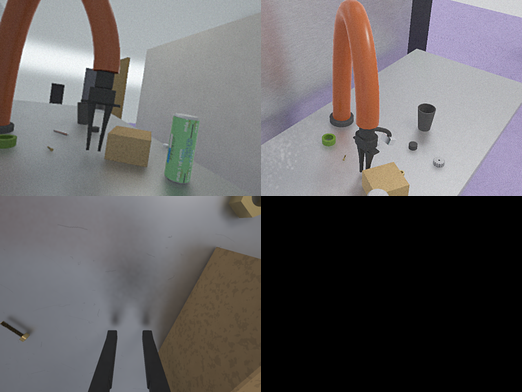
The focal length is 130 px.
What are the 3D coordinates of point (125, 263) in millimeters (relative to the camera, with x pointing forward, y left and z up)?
(93, 4, 21)

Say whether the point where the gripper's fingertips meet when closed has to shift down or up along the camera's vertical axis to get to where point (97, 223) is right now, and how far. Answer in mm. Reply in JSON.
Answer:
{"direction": "up", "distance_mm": 77}

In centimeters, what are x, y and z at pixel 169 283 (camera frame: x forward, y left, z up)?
(9.9, -2.9, 0.8)

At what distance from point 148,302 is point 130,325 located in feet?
0.088

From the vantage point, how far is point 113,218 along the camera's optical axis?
3.18 inches

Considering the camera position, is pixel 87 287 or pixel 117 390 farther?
pixel 117 390

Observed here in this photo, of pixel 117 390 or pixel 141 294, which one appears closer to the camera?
pixel 141 294

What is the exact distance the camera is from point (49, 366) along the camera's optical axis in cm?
14.7

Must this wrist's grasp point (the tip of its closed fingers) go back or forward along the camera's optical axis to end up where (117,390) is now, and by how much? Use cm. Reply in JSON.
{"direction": "forward", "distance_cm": 5.4}

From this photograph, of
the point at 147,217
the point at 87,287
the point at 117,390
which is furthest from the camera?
the point at 117,390

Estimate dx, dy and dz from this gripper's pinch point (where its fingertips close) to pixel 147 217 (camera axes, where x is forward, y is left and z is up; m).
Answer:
(-0.033, -0.011, 0.079)

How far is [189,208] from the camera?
7.8 centimetres

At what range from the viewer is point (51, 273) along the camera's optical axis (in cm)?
9.8

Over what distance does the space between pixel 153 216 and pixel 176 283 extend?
0.156 feet

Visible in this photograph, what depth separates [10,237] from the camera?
0.087m

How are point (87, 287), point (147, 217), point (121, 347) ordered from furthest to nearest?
1. point (121, 347)
2. point (87, 287)
3. point (147, 217)

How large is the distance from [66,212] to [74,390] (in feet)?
0.633

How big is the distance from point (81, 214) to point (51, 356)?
137 mm

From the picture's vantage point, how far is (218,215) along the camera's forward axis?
0.079 m

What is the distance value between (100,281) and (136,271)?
27 millimetres

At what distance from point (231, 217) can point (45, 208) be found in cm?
10.9

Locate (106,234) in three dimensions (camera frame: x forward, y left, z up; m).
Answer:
(0.085, 0.015, 0.037)

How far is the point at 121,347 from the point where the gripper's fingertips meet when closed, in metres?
0.027

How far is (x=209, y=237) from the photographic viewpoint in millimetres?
84

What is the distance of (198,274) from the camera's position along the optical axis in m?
0.096

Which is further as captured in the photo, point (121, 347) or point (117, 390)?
point (117, 390)

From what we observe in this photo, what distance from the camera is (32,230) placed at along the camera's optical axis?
0.085m
